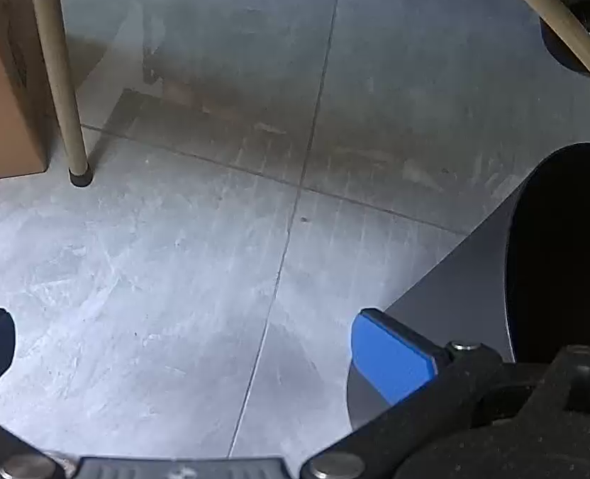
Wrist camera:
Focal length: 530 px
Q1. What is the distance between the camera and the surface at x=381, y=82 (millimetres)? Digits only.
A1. 653

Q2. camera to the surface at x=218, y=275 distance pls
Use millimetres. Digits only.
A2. 510

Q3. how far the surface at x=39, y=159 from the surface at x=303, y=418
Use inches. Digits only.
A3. 14.3

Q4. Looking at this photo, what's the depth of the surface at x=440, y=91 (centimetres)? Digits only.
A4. 66.9

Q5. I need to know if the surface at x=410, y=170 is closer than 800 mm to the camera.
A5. yes

